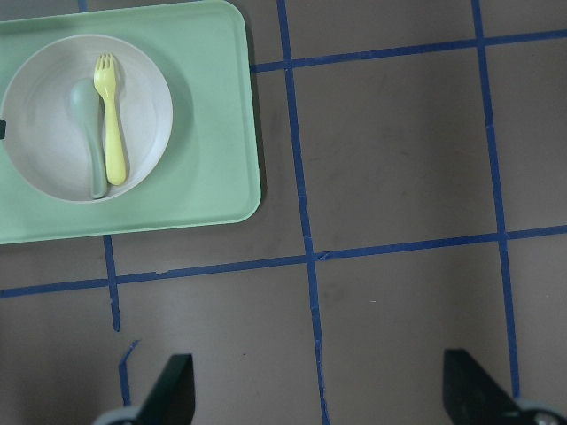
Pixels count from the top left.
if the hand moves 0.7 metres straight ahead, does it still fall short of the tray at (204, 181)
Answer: no
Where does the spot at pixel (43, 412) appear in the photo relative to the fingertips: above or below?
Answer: below
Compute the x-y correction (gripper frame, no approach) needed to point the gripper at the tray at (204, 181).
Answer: 11.4 centimetres left, 6.1 centimetres up
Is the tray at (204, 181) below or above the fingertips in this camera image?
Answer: above
